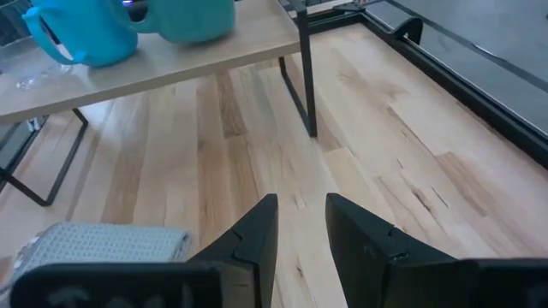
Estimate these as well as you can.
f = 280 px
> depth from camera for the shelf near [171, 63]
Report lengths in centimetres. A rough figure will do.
32
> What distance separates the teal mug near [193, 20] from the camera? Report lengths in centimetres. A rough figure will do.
31
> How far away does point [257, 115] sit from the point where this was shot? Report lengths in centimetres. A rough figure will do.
47
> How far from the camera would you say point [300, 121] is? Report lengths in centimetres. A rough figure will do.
44
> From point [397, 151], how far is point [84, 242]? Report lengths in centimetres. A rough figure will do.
39
